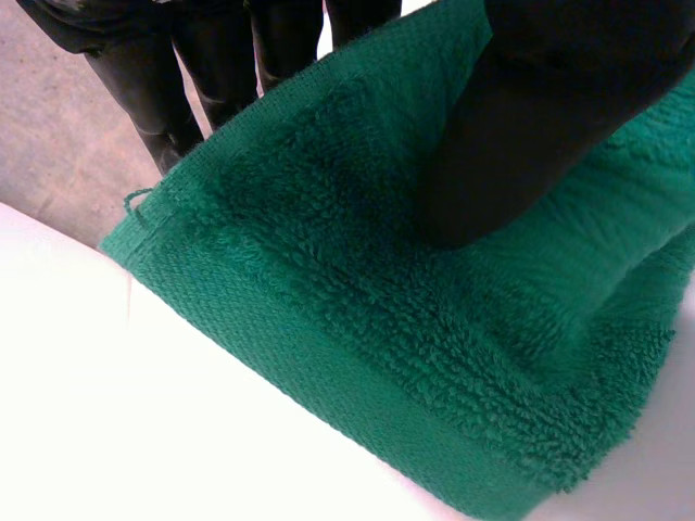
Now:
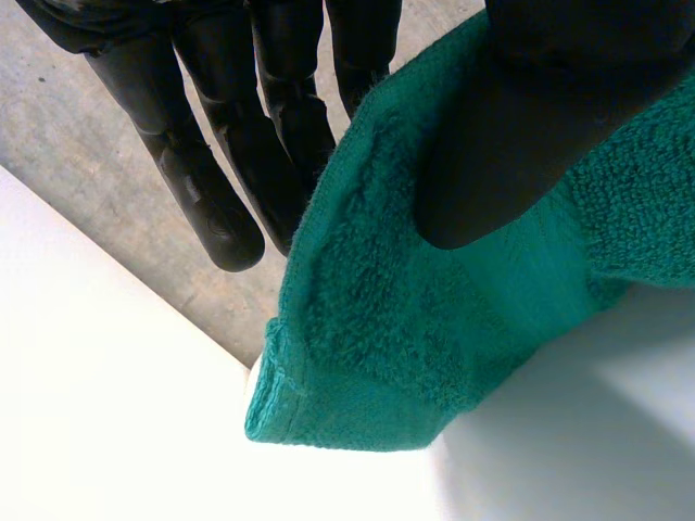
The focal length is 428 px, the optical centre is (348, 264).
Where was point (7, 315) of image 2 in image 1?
out of view
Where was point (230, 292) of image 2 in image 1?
[91, 191]
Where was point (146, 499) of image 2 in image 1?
[40, 388]
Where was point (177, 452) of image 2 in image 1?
[65, 346]
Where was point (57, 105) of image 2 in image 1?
out of view
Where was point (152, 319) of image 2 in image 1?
[3, 228]
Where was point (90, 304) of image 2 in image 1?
out of view
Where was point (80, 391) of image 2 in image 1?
out of view
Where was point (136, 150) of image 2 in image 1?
out of view
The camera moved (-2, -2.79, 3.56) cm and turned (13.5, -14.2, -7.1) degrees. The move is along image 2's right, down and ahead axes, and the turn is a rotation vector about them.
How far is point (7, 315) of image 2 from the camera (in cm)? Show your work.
In image 1: out of view, so can't triangulate
Depth by eye ≈ 39.2 cm
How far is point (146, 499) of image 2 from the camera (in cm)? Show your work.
In image 1: (40, 388)
Lens distortion: small
Corrected for the turn = (40, 388) rotated by (-13.5, 14.2, 7.1) degrees = (144, 448)
Parallax in y = 448 - 499 = -51 px
Pixels from centre = 448 - 264 = 184 px
Depth = (focal length * move down - pixels from centre * move ahead) / parallax = (428 * (-2.79) - 184 * 3.56) / (-51) = (-1194.12 - 655.04) / (-51) = -1849.16 / (-51) = 36.3 cm
